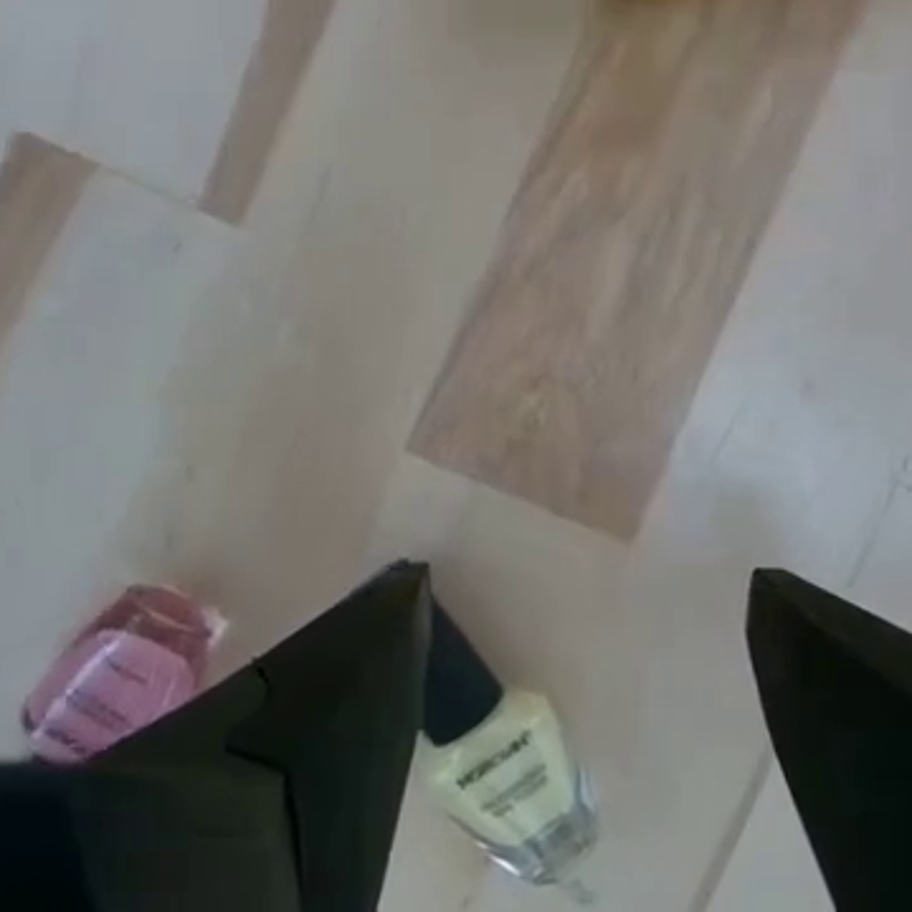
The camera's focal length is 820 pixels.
[request] If motion from the pale bottle at (513,773)'s position to the pink bottle at (117,672)'s position continued one more equal step, would it end up to the right or left of the pink bottle at (117,672)?
[reply] Left.
[request] Holding the gripper still, which way must the pink bottle at (117,672) be shifted, right or left as the camera sees it, to end up at the gripper?
[reply] Right.
